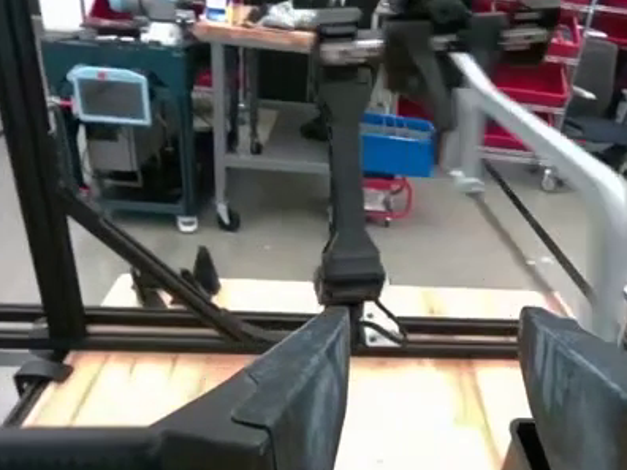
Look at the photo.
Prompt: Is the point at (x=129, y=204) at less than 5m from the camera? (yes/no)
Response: Yes.

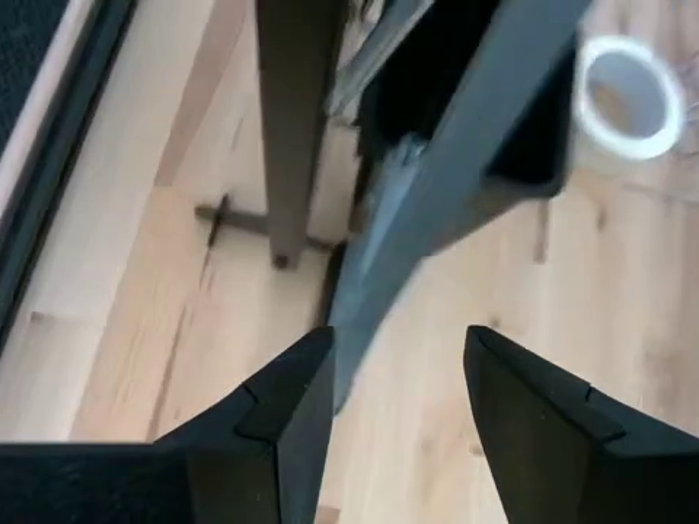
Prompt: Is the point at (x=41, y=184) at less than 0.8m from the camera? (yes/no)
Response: Yes.

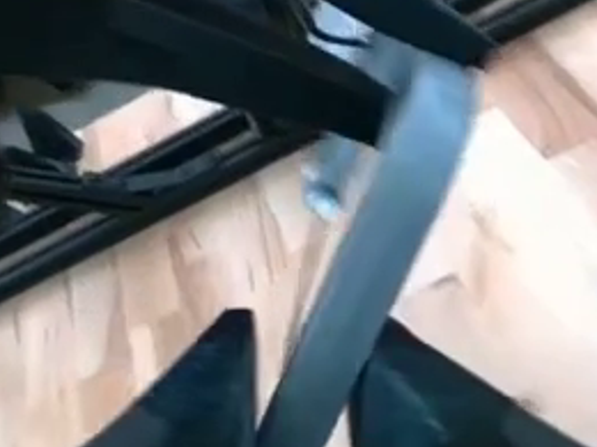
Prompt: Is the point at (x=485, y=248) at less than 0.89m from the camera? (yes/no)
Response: Yes.

